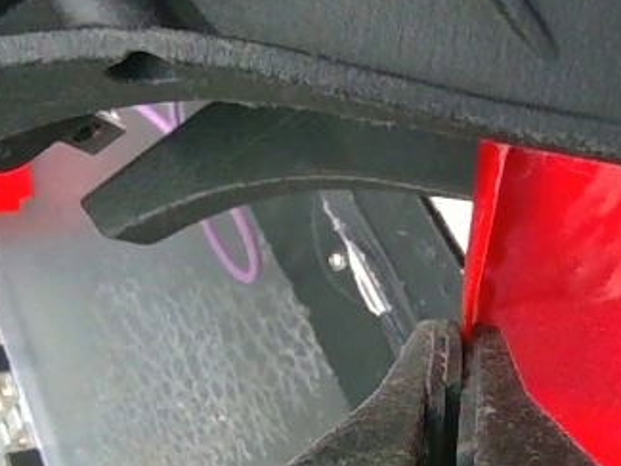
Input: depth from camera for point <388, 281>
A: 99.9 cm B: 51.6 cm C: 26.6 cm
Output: B
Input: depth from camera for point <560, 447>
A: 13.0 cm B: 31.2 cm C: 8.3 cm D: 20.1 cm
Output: C
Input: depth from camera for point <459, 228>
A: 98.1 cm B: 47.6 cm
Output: B
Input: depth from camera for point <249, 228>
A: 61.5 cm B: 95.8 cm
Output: A
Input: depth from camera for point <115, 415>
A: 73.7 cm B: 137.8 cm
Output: A
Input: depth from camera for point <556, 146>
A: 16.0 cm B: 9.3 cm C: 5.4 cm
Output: B
